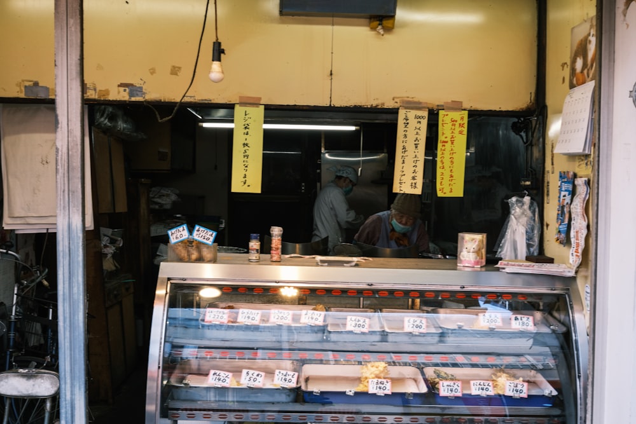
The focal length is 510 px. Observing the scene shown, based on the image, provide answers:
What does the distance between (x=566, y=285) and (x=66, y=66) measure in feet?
9.88

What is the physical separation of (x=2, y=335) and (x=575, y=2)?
17.0 feet

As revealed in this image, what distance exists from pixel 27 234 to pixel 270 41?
340cm

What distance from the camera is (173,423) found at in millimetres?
3059

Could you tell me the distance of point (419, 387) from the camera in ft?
10.2

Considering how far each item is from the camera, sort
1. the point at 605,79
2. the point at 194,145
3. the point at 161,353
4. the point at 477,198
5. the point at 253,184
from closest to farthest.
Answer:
the point at 605,79, the point at 161,353, the point at 253,184, the point at 477,198, the point at 194,145

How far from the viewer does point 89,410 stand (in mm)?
4953

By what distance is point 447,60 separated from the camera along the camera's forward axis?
4.09 metres

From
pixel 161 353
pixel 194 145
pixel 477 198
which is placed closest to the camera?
pixel 161 353

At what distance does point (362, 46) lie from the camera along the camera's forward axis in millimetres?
4070

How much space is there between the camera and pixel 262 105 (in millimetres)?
3996

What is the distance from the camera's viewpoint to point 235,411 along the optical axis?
9.93 feet

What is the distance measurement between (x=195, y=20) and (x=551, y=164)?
2964 millimetres

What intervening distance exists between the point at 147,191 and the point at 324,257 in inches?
162

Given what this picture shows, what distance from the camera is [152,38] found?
13.2 ft

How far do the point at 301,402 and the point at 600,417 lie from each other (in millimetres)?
1600

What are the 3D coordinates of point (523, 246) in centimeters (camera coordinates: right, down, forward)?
(153, 26, 379)

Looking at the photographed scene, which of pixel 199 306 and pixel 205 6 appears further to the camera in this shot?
pixel 205 6

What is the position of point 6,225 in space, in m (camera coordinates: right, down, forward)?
(-2.62, 0.11, 4.27)

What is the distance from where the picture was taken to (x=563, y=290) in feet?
10.4

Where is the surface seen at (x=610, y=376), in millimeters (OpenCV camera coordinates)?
(1429, 805, 2479)

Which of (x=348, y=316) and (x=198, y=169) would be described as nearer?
(x=348, y=316)
